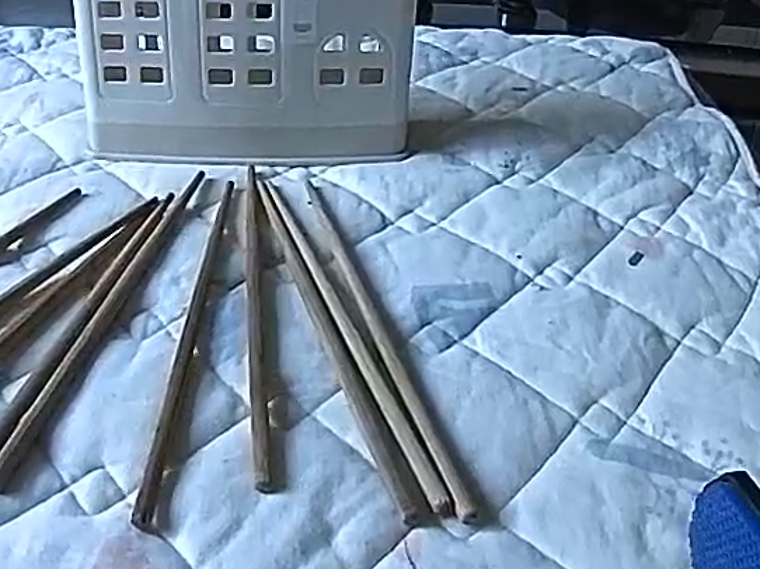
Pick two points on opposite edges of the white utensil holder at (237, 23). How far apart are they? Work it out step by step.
True size ≈ 18.7 cm
Opposite edges: (77, 30), (412, 30)
Size in the image = 412 - 77 = 335 px
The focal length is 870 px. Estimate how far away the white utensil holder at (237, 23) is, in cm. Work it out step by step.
Depth = focal length · true size / size in the image = 870 · 18.7 / 335 = 48.6 cm
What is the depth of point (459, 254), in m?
0.419
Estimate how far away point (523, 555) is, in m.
0.264
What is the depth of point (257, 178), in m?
0.472
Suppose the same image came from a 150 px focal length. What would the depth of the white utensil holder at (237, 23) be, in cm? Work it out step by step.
Depth = focal length · true size / size in the image = 150 · 18.7 / 335 = 8.4 cm
